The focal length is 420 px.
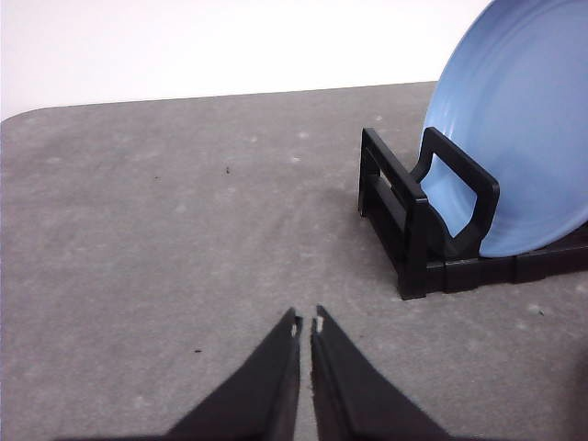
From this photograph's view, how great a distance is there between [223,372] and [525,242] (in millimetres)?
201

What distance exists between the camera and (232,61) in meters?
0.666

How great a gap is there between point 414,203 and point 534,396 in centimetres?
12.1

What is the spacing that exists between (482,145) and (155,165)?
0.344 m

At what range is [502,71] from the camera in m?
0.334

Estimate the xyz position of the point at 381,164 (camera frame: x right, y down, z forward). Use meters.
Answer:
(0.056, -0.040, 0.308)

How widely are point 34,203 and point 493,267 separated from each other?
42.0 cm

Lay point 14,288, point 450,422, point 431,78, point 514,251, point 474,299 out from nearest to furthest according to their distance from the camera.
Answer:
1. point 450,422
2. point 514,251
3. point 474,299
4. point 14,288
5. point 431,78

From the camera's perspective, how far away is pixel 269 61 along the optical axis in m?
0.672

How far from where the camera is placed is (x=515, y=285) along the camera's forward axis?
0.295 m

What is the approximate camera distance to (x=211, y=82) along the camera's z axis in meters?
0.679

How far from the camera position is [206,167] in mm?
469

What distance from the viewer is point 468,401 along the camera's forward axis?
8.77 inches

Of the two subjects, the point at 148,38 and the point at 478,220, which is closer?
the point at 478,220

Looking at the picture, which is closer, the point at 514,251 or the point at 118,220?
the point at 514,251

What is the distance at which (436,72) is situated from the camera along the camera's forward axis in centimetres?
71.1

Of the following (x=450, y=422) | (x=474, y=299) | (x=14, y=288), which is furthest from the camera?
(x=14, y=288)

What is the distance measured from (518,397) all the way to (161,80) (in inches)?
25.45

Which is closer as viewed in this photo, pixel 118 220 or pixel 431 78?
pixel 118 220

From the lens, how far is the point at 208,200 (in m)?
0.409

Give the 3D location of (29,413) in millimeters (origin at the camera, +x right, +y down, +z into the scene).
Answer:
(-149, 105, 226)

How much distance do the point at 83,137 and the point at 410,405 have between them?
59.4cm

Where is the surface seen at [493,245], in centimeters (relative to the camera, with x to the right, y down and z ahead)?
(12.7, 1.8, 28.3)
